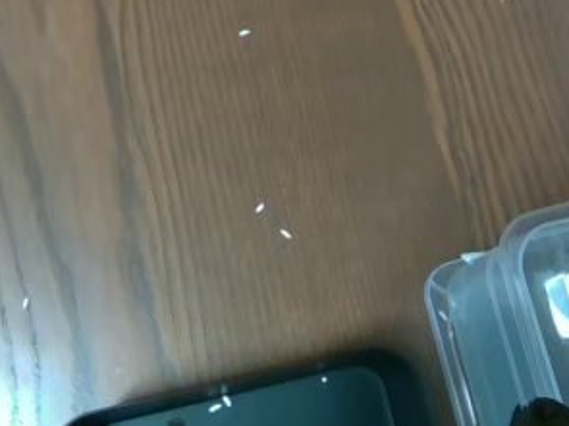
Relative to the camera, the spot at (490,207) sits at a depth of 381 millimeters.
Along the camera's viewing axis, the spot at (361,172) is 375 millimeters out.
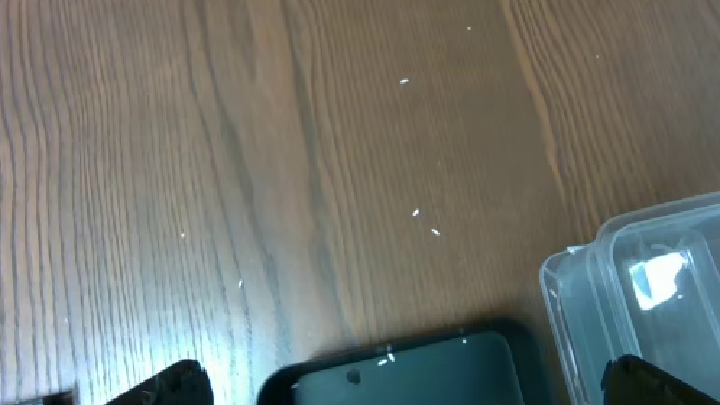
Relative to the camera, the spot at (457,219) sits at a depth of 357 millimeters.
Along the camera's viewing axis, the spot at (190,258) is 354 millimeters out.
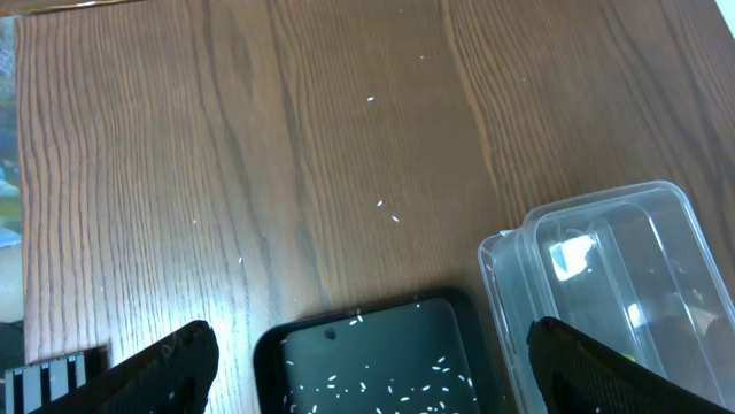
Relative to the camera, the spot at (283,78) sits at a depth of 384 millimeters.
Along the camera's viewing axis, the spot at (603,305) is 350 millimeters out.
